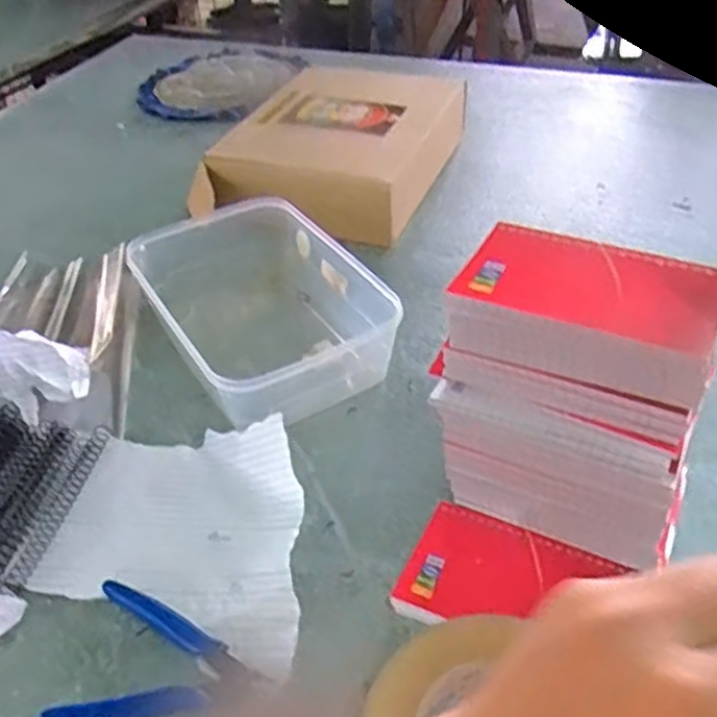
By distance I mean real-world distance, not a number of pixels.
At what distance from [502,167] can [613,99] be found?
12.89 inches

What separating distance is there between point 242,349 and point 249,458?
0.527 feet

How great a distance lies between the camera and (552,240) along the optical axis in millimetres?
438

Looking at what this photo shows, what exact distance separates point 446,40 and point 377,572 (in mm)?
2114

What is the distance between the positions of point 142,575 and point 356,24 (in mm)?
1622

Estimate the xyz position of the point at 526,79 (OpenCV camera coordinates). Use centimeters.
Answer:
(26.7, -44.1, 120.7)

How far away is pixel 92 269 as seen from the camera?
76.8 centimetres

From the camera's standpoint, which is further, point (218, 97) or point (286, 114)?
point (218, 97)

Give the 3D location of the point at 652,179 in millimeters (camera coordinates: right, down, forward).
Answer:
(344, -209, 890)

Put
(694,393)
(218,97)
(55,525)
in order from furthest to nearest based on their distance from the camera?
1. (218,97)
2. (55,525)
3. (694,393)

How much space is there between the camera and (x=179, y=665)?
17.33 inches

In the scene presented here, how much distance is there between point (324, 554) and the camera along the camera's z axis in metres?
0.494

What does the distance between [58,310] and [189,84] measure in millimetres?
596

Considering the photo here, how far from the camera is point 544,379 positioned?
41.6 cm

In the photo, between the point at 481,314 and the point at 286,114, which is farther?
the point at 286,114

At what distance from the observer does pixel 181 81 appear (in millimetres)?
1198

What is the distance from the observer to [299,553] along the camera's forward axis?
1.612 ft

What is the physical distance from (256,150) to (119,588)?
498mm

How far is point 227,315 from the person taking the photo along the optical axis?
70.1 cm

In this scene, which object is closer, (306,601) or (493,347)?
(493,347)

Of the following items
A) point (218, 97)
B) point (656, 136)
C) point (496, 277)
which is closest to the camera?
point (496, 277)

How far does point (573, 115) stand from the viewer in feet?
3.564

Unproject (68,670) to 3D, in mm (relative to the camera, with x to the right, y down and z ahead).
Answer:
(-169, 182, 444)
